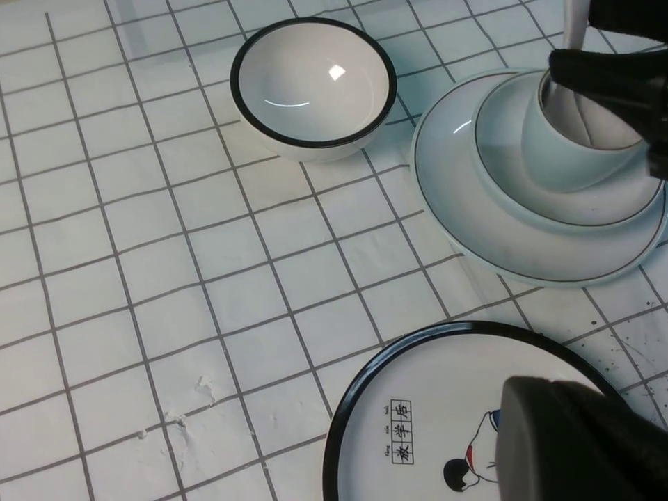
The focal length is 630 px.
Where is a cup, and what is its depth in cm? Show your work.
Position in the image: (568, 165)
Endpoints: (525, 115), (609, 175)
Apparent size = sqrt((609 - 525)^2 + (175 - 115)^2) = 103 px
Real size ≈ 6.5 cm
Depth = focal length * real size / apparent size = 630 * 6.5 / 103 = 39.8 cm
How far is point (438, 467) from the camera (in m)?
0.365
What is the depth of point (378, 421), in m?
0.372
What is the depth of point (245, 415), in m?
0.377
